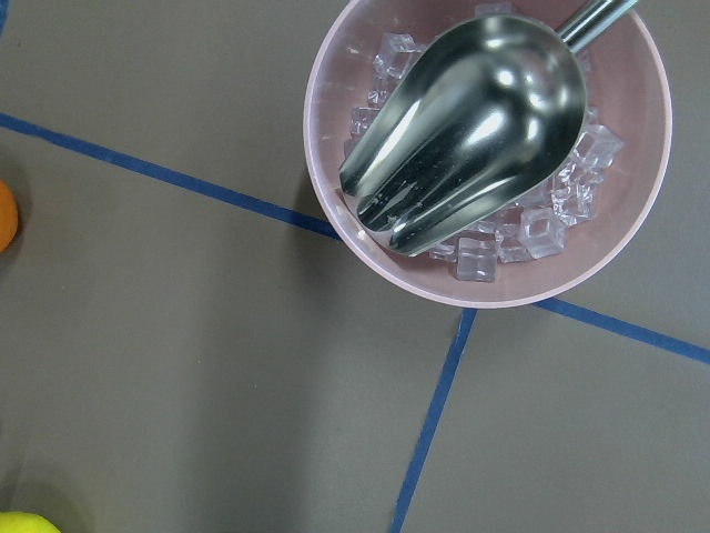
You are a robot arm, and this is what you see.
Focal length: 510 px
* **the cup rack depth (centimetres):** Not in frame.
